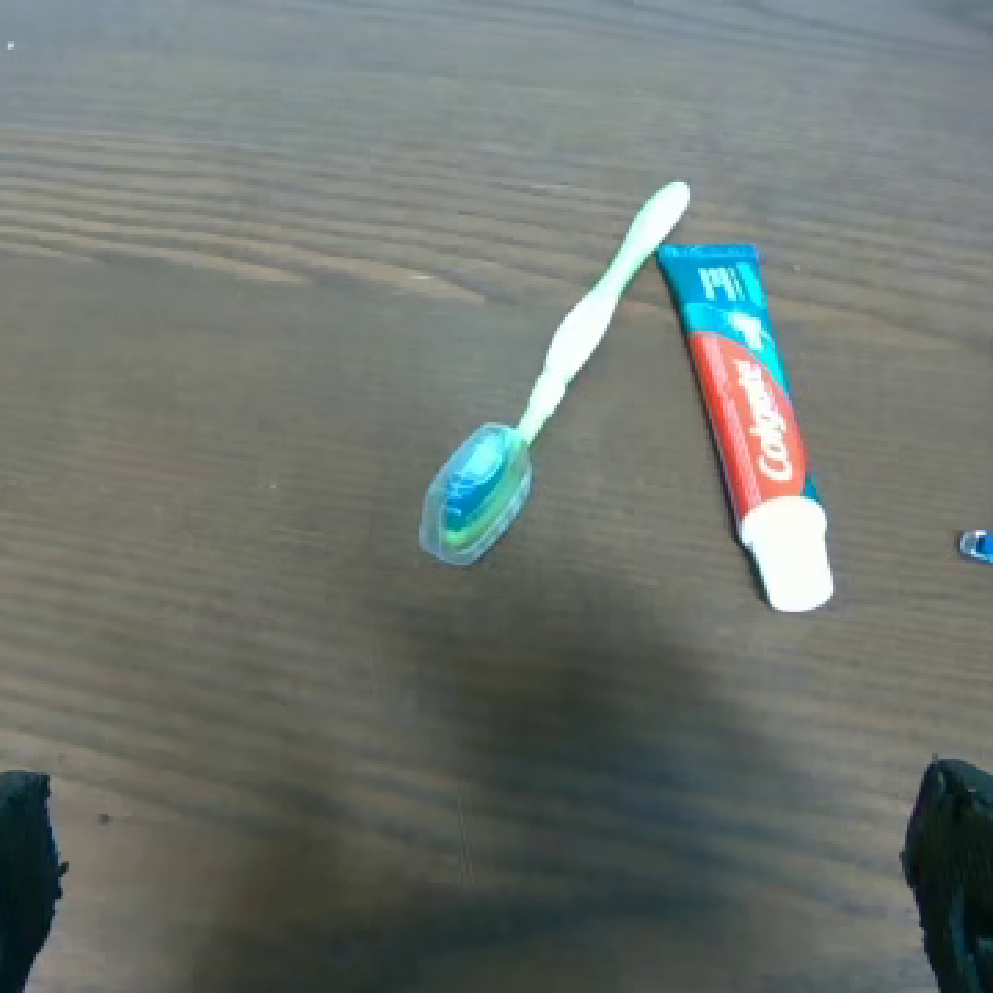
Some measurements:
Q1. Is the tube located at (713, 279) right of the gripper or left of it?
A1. Right

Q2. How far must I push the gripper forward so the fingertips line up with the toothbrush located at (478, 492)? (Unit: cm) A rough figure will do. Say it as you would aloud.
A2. Fourteen centimetres

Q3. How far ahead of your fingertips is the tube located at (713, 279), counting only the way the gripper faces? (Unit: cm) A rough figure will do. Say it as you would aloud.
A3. Twenty-two centimetres

